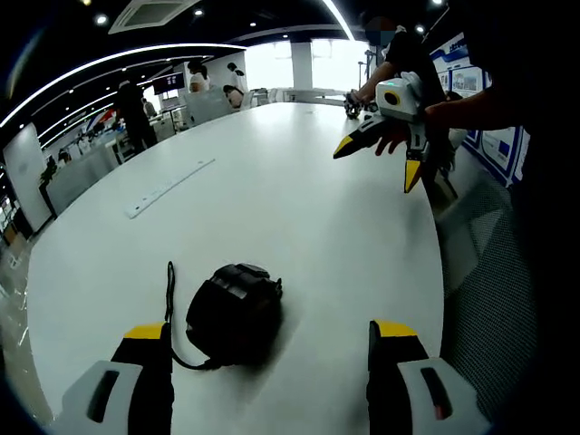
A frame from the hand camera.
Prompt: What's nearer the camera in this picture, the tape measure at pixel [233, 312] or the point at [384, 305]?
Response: Closer: the tape measure at pixel [233, 312]

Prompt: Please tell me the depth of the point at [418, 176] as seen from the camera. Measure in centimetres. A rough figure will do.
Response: Approximately 23 cm.

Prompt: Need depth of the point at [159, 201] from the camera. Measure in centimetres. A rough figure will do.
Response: The depth is 38 cm.

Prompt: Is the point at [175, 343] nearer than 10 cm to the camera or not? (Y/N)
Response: N

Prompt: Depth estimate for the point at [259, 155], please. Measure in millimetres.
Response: It's 508 mm away.

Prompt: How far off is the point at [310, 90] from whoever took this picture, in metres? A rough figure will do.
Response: 3.89 m from the camera.

